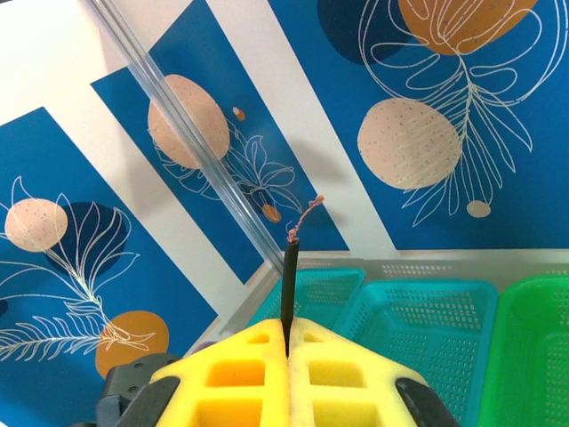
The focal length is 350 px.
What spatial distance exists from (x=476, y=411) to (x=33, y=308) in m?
0.753

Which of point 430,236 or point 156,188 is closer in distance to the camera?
point 430,236

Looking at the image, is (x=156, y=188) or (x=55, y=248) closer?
(x=55, y=248)

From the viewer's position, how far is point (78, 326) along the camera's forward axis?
0.703 metres

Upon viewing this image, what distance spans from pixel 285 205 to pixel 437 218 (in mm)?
364

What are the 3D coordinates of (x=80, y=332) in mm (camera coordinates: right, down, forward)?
(-411, 241, 704)

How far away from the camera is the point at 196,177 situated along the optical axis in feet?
2.964

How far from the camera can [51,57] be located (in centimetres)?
70.9

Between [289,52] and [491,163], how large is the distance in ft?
1.206

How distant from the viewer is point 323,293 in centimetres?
89.6

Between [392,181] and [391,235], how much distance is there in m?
0.138

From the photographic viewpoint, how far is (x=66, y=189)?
2.329 ft

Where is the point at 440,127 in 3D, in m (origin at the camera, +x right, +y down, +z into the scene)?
(0.238, -0.130, 0.525)

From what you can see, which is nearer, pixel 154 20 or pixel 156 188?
pixel 154 20

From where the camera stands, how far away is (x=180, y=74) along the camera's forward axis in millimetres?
791

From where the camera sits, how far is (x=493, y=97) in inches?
18.01

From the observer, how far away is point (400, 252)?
0.742m

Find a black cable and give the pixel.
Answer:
(289,280)
